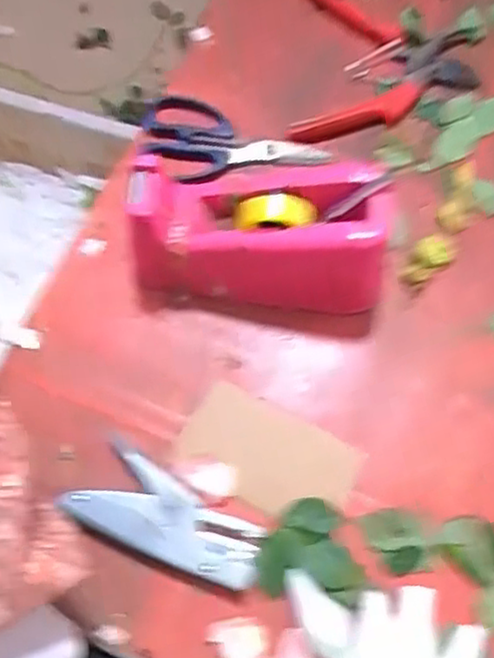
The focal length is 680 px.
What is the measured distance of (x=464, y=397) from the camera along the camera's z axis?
0.54m

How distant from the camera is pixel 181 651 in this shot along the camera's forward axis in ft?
1.56

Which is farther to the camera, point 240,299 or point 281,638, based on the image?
point 240,299

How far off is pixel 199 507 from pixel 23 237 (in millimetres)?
969

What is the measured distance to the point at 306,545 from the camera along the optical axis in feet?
1.63

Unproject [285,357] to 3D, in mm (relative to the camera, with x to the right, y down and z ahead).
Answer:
(32, 26, 562)

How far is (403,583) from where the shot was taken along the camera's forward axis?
1.583ft

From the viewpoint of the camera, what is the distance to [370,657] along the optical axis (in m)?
0.45

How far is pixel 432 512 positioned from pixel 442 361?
0.12 metres

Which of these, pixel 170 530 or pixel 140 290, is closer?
pixel 170 530

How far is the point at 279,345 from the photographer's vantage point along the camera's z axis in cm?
56.5

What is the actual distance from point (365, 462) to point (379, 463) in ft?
0.04

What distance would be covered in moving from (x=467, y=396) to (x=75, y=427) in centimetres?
31.3

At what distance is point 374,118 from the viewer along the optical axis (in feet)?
2.08

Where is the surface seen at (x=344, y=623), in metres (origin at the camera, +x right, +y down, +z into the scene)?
(0.069, 0.211, 0.464)

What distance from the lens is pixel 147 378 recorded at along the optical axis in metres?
0.55

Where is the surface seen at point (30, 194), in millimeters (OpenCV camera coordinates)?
(-409, -246, 1352)

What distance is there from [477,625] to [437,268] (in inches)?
11.19

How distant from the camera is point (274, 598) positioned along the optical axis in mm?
483

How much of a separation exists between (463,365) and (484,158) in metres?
0.19

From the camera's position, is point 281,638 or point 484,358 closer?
point 281,638
